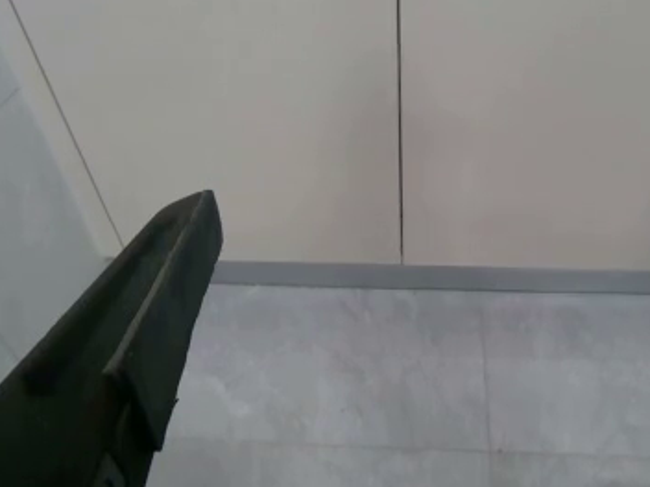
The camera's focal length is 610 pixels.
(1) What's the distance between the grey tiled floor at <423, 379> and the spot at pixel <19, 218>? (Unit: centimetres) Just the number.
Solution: 58.1
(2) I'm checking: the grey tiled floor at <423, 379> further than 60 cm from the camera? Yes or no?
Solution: Yes
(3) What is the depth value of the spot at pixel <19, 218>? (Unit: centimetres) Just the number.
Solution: 77.3
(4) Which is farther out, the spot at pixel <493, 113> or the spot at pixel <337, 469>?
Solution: spot at pixel <337, 469>
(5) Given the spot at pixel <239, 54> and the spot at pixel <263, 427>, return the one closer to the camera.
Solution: spot at pixel <239, 54>
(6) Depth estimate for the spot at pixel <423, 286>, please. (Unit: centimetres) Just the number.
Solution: 102.6
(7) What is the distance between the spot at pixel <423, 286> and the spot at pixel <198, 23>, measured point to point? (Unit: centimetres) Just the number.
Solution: 56.3
